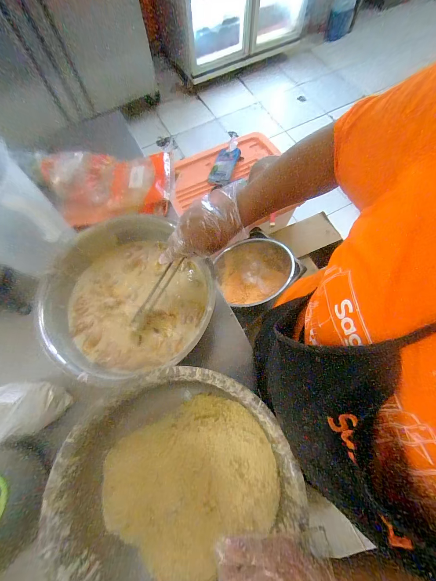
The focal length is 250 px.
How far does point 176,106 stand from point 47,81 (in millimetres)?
843

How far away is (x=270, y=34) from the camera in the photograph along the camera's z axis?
73.62 inches

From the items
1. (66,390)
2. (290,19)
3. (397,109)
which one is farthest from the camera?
(290,19)

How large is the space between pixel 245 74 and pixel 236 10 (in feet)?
1.424

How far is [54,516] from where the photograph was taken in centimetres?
36.6

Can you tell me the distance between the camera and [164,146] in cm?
180.2

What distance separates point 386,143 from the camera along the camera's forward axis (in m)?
0.316

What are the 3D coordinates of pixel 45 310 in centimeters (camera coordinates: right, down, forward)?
(-33.5, 3.8, 48.2)

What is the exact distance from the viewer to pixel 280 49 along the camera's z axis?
6.531 ft

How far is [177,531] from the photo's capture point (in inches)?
17.46

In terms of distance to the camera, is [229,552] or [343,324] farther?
[229,552]

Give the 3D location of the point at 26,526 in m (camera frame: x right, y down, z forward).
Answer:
(-0.315, 0.389, 0.407)

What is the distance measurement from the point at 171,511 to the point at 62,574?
0.567 feet

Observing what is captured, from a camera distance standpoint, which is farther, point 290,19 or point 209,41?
point 290,19

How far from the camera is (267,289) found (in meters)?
1.072

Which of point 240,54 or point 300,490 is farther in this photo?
point 240,54

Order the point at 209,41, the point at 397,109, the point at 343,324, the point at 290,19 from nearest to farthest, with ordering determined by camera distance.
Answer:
the point at 343,324
the point at 397,109
the point at 209,41
the point at 290,19

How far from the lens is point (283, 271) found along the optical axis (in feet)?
3.632

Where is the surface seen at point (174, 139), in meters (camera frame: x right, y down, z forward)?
(-0.317, -1.107, 1.809)

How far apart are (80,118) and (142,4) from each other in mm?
831

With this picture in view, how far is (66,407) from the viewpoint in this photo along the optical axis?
20.96 inches

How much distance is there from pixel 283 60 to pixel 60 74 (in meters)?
1.670
